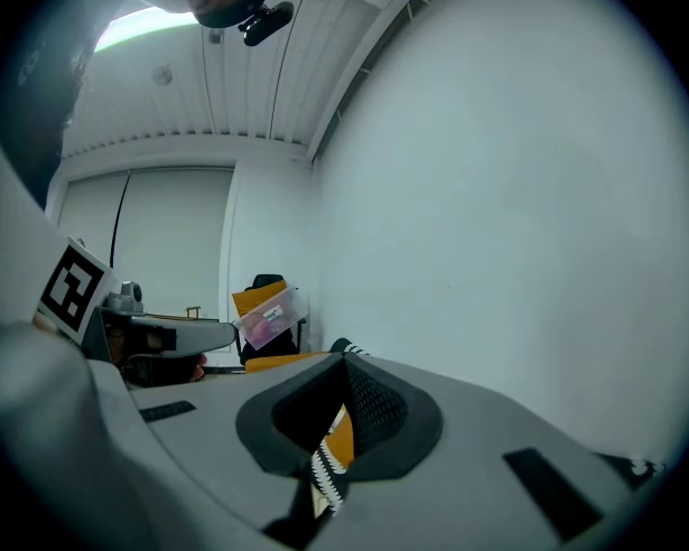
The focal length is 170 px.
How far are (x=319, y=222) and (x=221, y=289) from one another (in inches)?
52.06

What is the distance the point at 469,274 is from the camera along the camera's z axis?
1.418 ft

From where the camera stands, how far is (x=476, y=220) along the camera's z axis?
407 mm

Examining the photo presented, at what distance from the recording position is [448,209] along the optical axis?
493mm

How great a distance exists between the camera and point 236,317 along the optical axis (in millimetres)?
1635

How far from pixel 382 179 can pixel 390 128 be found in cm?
31.8

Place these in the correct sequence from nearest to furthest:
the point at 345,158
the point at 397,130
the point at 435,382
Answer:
the point at 435,382 < the point at 397,130 < the point at 345,158

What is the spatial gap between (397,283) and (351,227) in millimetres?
588

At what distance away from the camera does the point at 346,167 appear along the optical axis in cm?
124.9

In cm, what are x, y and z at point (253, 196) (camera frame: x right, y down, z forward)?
(-109.1, -94.5, 177.4)

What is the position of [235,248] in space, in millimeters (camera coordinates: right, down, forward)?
(-1209, -300, 1680)

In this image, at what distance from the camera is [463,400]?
5.0cm

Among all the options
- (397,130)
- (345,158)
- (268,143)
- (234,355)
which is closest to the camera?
(397,130)

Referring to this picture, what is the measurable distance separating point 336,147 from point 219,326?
191.1 centimetres

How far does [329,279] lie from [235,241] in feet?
3.87

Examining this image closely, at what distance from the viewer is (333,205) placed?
58.70 inches

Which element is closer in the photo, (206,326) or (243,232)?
(206,326)

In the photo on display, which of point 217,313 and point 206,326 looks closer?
point 206,326

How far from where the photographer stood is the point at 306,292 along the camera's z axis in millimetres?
1931

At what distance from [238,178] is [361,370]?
2417 mm

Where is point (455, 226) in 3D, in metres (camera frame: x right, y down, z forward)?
(0.355, -0.154, 0.475)

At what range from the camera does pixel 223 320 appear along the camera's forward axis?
157.9 centimetres

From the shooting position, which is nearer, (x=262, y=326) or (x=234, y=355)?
(x=262, y=326)
